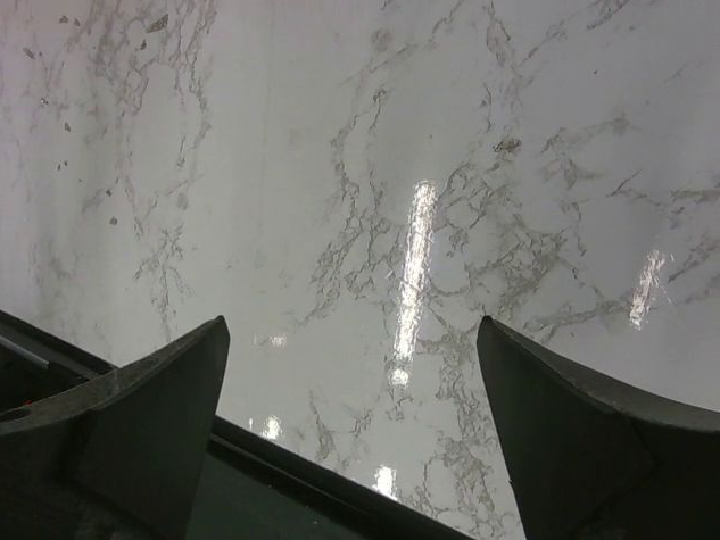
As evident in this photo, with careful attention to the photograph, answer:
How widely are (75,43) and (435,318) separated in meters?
0.39

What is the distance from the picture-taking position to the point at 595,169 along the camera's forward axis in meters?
0.21

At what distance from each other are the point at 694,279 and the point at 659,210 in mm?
34

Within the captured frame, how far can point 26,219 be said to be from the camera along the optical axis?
0.46m

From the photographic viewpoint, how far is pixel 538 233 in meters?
0.23

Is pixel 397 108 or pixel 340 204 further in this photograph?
pixel 340 204

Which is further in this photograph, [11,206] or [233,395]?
[11,206]

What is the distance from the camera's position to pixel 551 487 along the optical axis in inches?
3.78

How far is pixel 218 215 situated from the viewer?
329mm

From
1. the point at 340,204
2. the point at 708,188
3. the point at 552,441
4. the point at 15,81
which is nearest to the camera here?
the point at 552,441

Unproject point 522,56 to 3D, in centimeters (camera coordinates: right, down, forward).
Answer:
(8.0, -10.5, 21.8)

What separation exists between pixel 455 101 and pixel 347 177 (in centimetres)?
7.7

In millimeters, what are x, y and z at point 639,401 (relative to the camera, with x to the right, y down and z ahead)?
(52, 24, 81)

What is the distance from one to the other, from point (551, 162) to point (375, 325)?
0.14 meters

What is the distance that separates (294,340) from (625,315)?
201 mm

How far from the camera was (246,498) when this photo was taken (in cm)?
35.1

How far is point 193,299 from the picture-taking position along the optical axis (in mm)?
355

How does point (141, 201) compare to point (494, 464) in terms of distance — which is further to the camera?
point (141, 201)

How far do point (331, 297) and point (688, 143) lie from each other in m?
0.20

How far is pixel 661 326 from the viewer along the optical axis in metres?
0.20

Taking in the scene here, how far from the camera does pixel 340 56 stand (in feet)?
0.87

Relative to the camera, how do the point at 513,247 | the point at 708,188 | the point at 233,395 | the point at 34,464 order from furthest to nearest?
the point at 233,395, the point at 513,247, the point at 708,188, the point at 34,464

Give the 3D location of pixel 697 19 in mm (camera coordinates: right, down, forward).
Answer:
(141, -104, 185)
